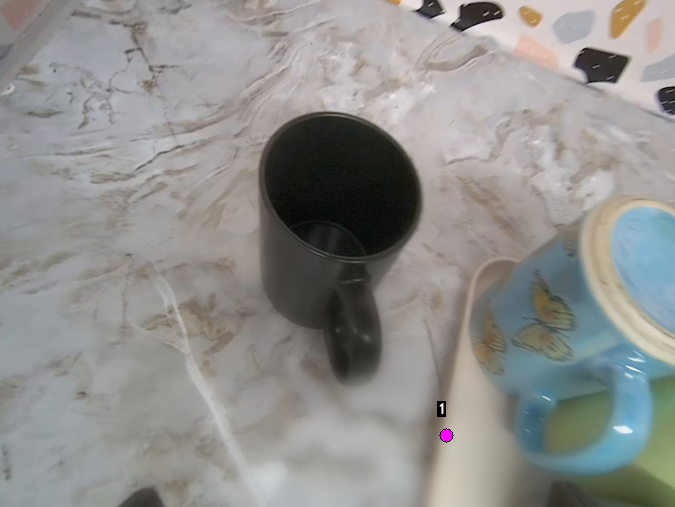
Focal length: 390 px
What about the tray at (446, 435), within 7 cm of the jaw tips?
No.
